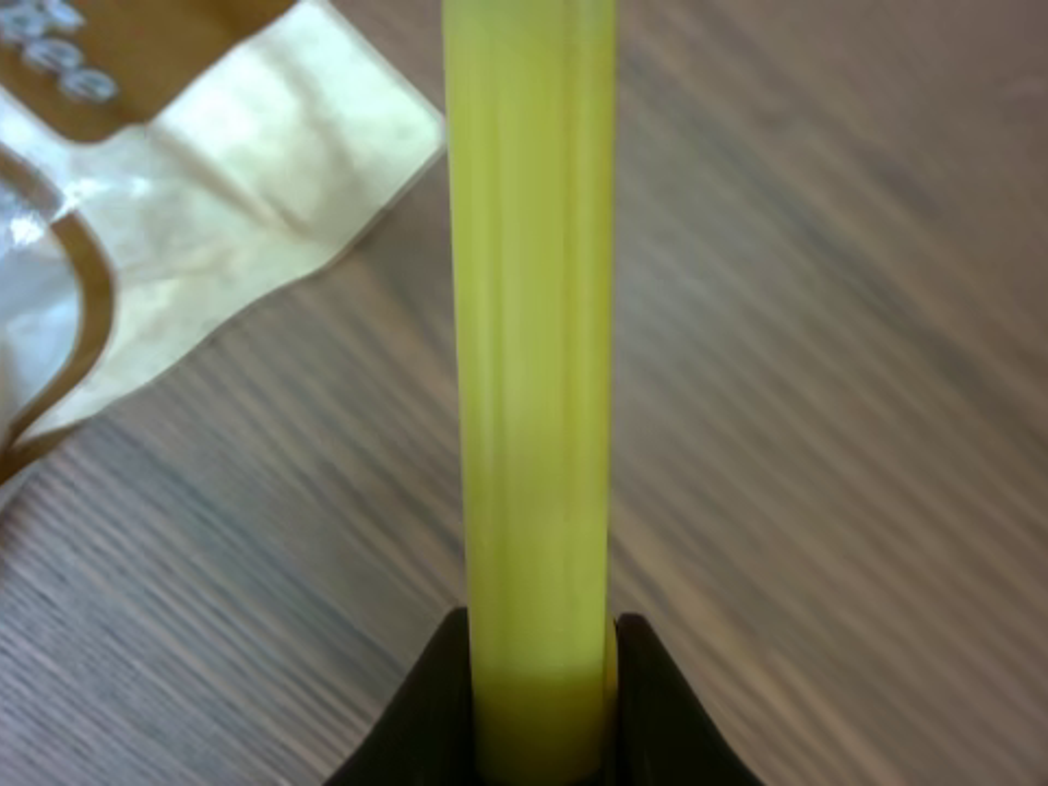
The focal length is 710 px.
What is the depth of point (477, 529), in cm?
7.0
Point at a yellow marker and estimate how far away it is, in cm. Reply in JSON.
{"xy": [531, 46], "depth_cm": 5.9}
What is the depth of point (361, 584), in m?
0.184
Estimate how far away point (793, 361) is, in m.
0.197
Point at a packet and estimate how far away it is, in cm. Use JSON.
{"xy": [138, 153], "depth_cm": 15.1}
